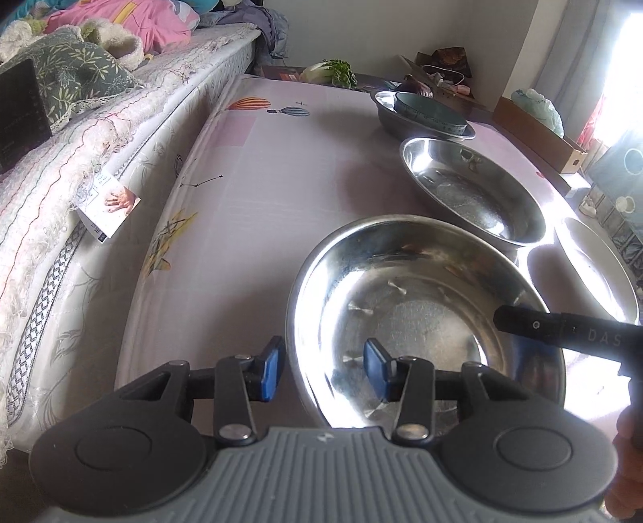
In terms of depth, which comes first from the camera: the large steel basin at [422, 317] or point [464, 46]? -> large steel basin at [422, 317]
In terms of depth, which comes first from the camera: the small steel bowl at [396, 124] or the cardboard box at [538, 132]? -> small steel bowl
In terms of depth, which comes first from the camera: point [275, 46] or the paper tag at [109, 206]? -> paper tag at [109, 206]
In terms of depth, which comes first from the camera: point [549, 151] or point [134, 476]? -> point [134, 476]
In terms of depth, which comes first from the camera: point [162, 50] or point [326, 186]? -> point [326, 186]
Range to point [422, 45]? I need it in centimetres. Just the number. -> 145
